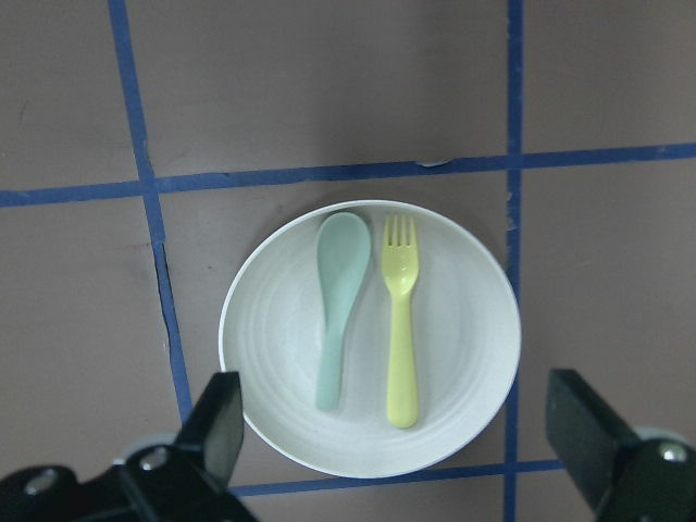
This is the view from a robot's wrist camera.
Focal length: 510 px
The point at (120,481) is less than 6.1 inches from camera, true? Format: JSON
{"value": true}
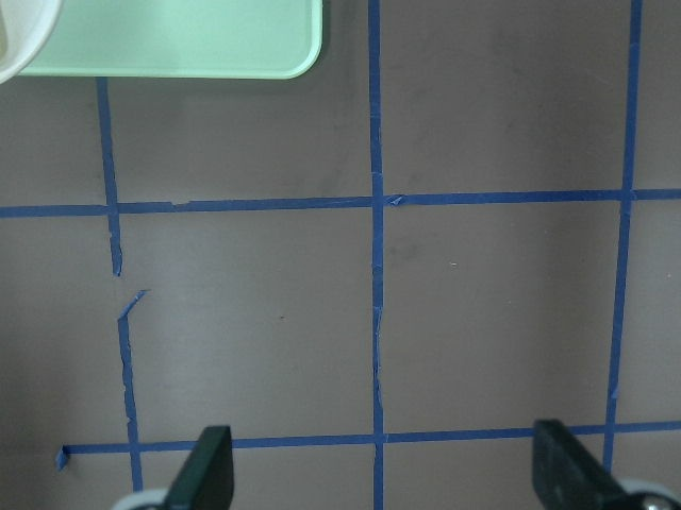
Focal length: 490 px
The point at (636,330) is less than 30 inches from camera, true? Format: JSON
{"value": true}
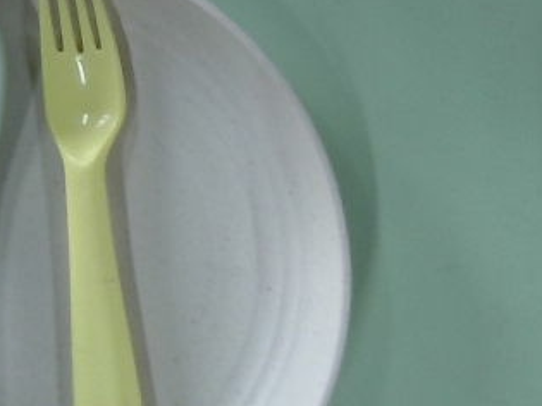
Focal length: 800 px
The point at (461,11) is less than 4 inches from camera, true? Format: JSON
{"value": false}
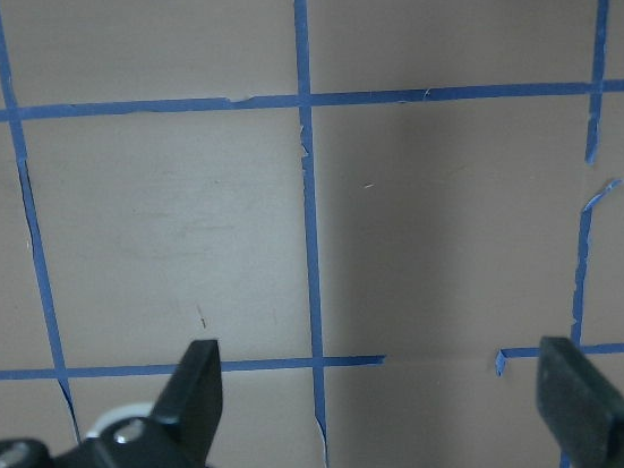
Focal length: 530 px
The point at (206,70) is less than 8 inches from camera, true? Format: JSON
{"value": false}
